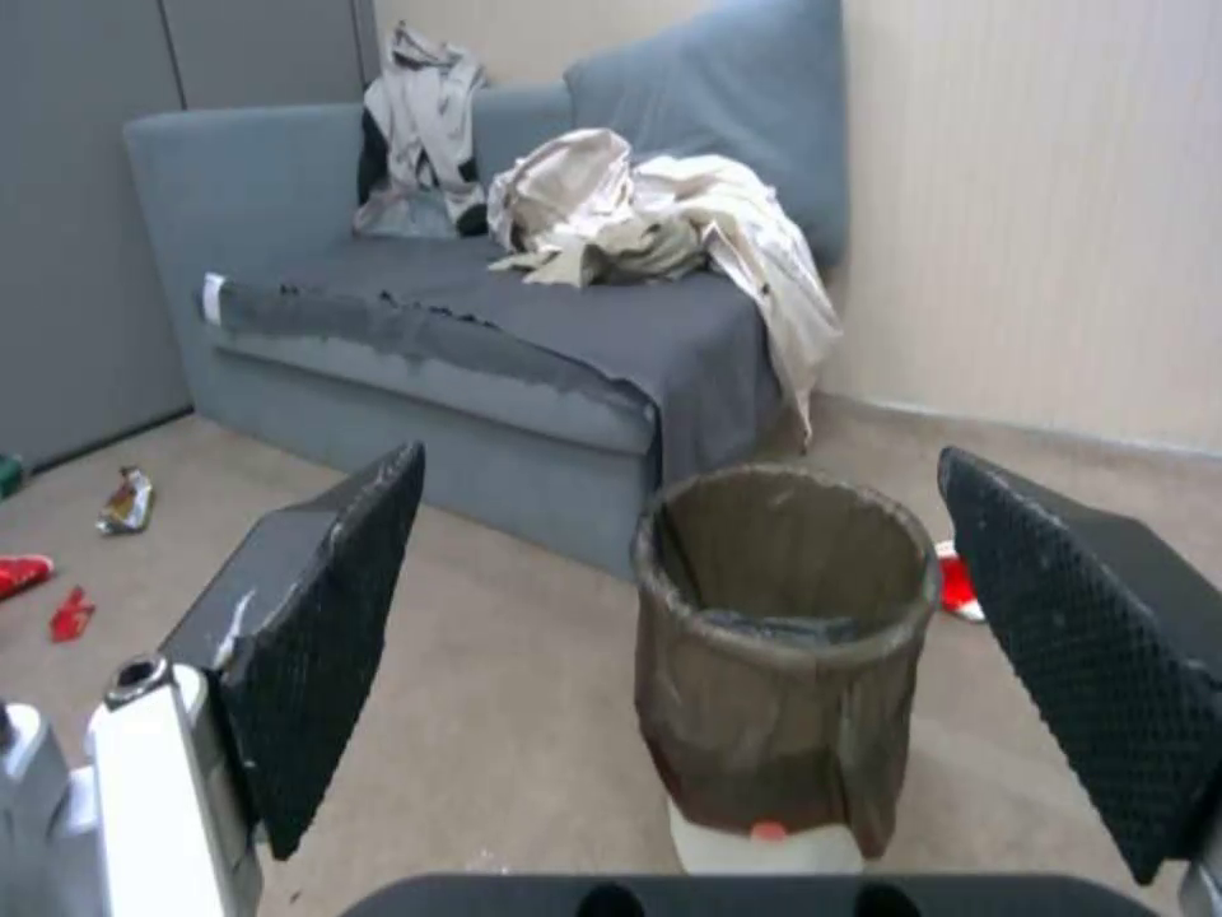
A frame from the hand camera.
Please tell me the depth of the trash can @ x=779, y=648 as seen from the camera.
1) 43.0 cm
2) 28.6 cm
1) 43.0 cm
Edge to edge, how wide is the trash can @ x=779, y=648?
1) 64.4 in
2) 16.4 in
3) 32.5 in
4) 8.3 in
4) 8.3 in
